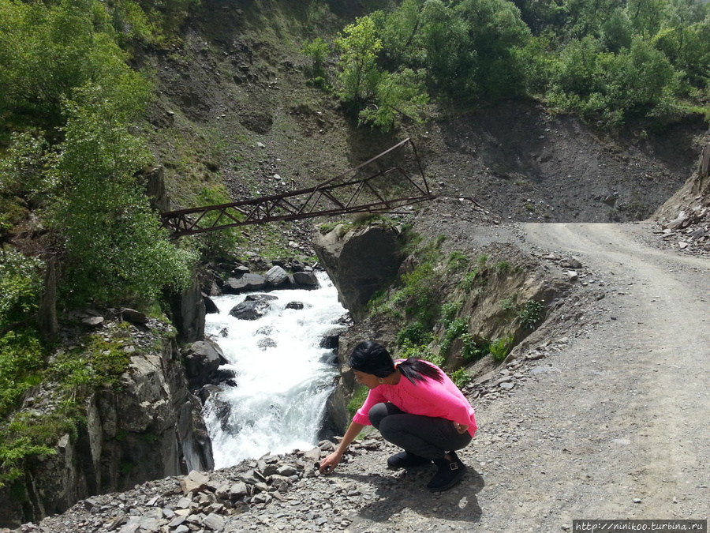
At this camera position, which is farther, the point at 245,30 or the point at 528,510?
the point at 245,30

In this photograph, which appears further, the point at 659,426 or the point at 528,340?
the point at 528,340

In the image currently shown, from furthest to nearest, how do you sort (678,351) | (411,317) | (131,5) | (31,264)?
(131,5) > (411,317) > (31,264) > (678,351)

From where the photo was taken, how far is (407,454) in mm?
5457

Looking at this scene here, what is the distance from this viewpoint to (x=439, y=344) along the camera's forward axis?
1332 centimetres

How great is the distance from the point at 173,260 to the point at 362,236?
751cm

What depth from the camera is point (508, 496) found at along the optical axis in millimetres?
4797

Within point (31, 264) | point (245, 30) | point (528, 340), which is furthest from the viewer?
point (245, 30)

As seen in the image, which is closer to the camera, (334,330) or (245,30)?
(334,330)

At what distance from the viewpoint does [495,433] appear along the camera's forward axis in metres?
6.18

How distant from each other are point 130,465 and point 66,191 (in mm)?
7318

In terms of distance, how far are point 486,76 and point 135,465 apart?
43.2 m

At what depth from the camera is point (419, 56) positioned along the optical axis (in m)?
48.6

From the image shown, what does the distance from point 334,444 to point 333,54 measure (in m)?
48.1

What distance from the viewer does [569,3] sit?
62000 millimetres

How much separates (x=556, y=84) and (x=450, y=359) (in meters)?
39.5

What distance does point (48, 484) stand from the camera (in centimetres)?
850

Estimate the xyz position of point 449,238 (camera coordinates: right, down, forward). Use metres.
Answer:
(3.27, -0.96, 17.41)

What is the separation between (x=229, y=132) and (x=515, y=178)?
73.3 feet

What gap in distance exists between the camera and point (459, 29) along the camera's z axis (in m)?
46.4

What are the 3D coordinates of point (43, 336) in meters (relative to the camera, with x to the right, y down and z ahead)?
(-6.96, 1.57, 11.21)

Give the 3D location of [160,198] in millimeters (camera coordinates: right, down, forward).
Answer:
(-7446, -2598, 19203)

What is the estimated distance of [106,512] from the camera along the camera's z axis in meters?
6.66
